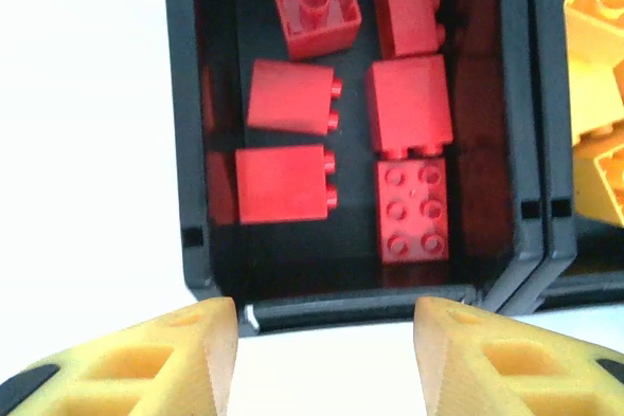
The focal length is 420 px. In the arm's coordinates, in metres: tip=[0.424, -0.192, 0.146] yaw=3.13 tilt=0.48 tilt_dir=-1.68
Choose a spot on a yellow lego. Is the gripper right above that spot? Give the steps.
Yellow lego: at (613, 2)
Where the gripper would land: (311, 237)
Gap right in the picture ≈ 0.122 m
Gap up in the picture ≈ 0.101 m
Picture right, in the arm's axes = (cos(yaw), sin(yaw)) = (cos(3.13), sin(3.13)) = (-1.000, 0.012)
Picture up, in the arm's axes = (-sin(yaw), cos(yaw)) = (-0.012, -1.000)
Move = gap right × picture right + gap up × picture up = 0.122 × (-1.000, 0.012) + 0.101 × (-0.012, -1.000) = (-0.123, -0.100) m
New position = tip + move = (0.424, -0.192) + (-0.123, -0.100) = (0.301, -0.292) m
Length of the move = √((-0.123)² + (-0.100)²) = 0.159 m
Lined up (within 0.02 m)? 0.159 ≥ 0.02, so no
